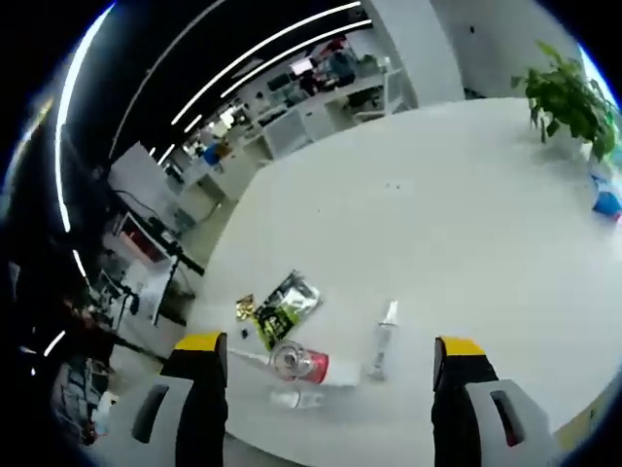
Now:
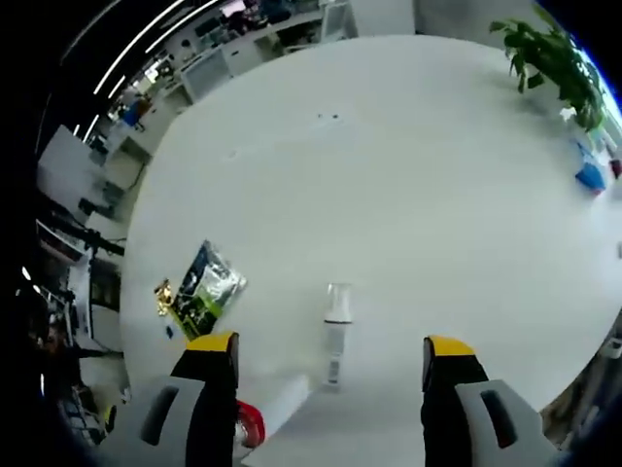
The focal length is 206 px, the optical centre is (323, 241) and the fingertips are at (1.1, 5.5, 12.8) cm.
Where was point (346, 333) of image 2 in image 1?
[392, 333]
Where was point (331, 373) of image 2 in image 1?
[377, 361]
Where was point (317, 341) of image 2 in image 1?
[372, 343]
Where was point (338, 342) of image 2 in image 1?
[385, 341]
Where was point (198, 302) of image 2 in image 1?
[280, 312]
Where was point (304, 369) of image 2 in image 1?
[358, 362]
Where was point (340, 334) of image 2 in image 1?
[387, 334]
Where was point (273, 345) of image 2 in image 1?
[337, 344]
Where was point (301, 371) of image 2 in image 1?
[356, 363]
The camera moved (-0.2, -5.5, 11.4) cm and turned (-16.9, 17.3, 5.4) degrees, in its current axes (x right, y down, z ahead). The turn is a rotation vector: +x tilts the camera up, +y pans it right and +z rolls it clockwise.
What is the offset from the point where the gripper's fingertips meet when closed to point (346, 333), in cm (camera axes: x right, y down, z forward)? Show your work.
Same point in image 1: (392, 333)
Lens distortion: too large to triangulate
Depth ≈ 21.5 cm
Right of the camera ≈ 2.6 cm
Down from the camera ≈ 10.3 cm
Offset = (right, down, depth) − fingertips = (2.6, 10.3, 21.5) − (1.1, 5.5, 12.8) = (1.5, 4.8, 8.7) cm
Between the fingers? no
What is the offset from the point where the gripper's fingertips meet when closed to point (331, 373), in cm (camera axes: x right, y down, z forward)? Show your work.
Same point in image 1: (377, 361)
Lens distortion: noticeable, but triangulation still works here
Without the rotation = (377, 361) rotated by (16.9, -17.3, -5.4) degrees = (318, 285)
Parallax in y = 285 − 373 = -88 px
Pixels from centre = 285 − 241 = 44 px
Depth = (focal length × move down − pixels from centre × move ahead) ÷ parallax = (206 × (-5.5) − 44 × 11.4) ÷ (-88) = (-1133 − 501.6) ÷ (-88) = -1634.6 ÷ (-88) = 18.6 cm
Right of the camera ≈ 0.9 cm
Down from the camera ≈ 13.9 cm
Offset = (right, down, depth) − fingertips = (0.9, 13.9, 18.6) − (1.1, 5.5, 12.8) = (-0.2, 8.4, 5.8) cm
Between the fingers? no
